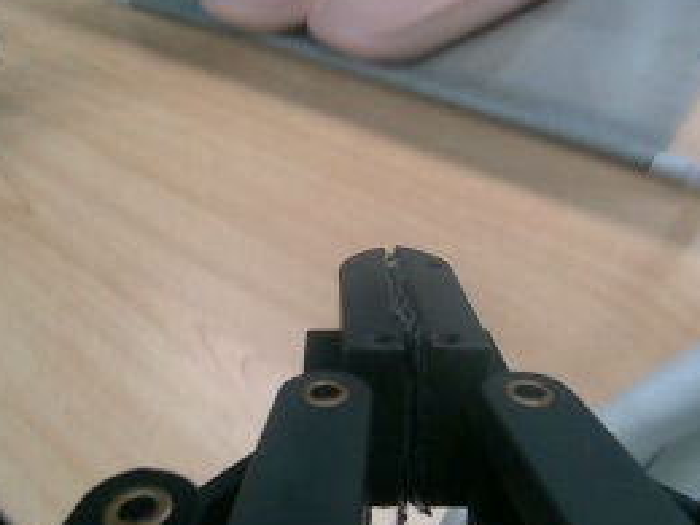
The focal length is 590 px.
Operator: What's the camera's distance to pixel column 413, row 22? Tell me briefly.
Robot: 370 mm, roughly.
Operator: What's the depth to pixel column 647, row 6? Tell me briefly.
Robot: It's about 412 mm away.
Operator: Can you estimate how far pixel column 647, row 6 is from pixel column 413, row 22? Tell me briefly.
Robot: That's roughly 176 mm.
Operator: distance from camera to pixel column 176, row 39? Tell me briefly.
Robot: That's 442 mm.
